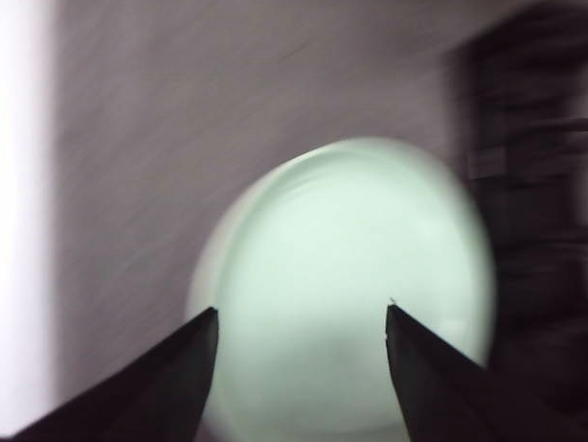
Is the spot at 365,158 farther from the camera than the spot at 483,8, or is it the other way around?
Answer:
The spot at 483,8.
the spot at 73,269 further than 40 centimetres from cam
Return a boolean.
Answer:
False
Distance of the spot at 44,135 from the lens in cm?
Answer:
23.7 centimetres.
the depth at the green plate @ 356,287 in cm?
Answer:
28.8 centimetres.
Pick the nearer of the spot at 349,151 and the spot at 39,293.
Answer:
The spot at 39,293.
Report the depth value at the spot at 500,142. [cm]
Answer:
32.5 centimetres.
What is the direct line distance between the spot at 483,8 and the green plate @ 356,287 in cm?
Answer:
23.9 centimetres.
